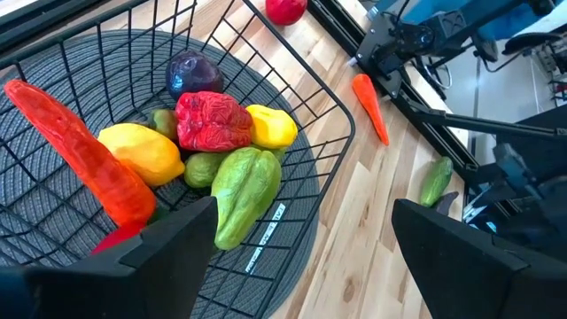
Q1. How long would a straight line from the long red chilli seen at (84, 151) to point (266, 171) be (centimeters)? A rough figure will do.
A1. 15

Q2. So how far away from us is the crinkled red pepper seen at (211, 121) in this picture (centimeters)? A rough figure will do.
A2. 27

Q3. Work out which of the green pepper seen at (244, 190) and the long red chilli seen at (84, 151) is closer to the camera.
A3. long red chilli

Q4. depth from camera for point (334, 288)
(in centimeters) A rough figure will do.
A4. 39

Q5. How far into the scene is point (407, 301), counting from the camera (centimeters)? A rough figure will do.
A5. 46

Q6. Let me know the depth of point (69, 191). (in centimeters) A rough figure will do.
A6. 26

